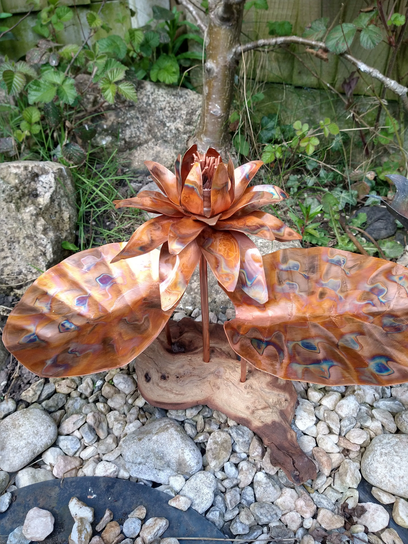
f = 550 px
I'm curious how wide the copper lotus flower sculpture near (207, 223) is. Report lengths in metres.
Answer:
0.191 meters
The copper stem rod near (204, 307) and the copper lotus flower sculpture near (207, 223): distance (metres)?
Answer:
0.121 meters
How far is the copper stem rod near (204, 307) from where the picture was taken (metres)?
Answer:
0.646 meters
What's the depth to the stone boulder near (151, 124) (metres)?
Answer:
1.099 meters
